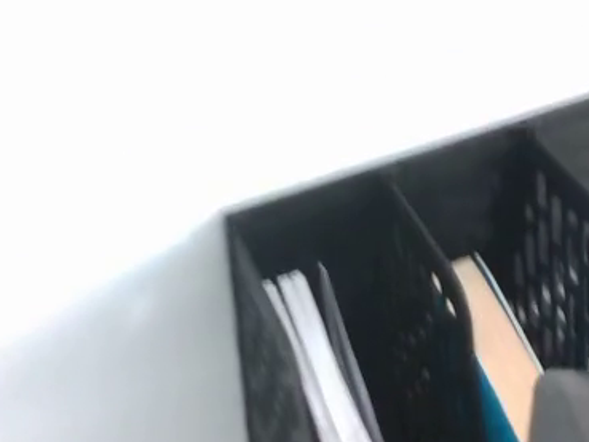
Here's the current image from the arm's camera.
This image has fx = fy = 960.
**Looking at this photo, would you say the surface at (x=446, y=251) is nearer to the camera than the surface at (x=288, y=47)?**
Nope

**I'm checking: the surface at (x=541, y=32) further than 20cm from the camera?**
Yep

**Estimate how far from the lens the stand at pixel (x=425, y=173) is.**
Around 53.4cm

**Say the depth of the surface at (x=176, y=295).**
Around 52.6cm

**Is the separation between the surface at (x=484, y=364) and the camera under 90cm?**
Yep

